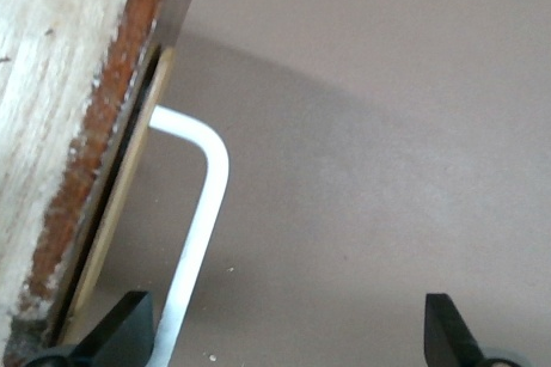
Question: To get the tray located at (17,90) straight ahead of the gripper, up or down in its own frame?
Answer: Up

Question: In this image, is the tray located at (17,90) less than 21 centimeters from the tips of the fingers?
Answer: Yes

